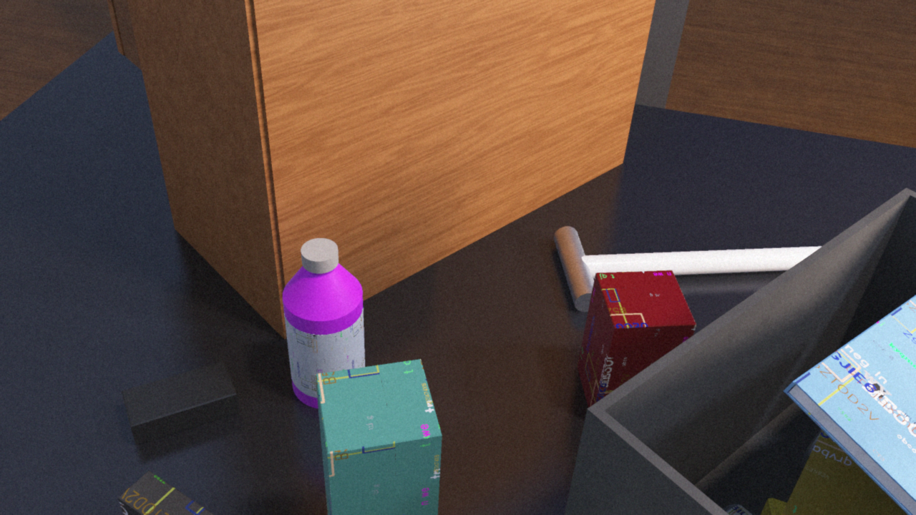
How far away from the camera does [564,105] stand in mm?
967

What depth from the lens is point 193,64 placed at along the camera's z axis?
0.749 metres

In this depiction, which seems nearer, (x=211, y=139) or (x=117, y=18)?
(x=211, y=139)

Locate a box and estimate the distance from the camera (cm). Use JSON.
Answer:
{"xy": [630, 327], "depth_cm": 71.5}

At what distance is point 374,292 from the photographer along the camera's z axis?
90.8 cm

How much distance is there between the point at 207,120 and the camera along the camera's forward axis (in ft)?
2.547

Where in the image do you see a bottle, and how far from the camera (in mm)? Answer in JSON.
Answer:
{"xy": [322, 318], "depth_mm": 719}

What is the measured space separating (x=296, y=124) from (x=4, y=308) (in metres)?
0.388

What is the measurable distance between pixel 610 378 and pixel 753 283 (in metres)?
0.286

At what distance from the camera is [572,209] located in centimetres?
104.0

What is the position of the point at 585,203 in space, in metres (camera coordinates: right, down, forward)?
(0.153, -0.065, 1.051)

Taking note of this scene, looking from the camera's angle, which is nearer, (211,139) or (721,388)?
(721,388)

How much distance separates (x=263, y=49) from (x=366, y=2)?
0.097m

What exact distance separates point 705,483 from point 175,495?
1.416 ft

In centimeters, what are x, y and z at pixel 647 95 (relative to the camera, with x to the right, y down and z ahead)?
(48.5, -41.3, 222.4)

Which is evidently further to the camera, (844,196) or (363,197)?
(844,196)

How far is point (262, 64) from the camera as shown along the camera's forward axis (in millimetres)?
666

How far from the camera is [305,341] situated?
73.7cm

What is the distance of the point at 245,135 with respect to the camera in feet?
2.385
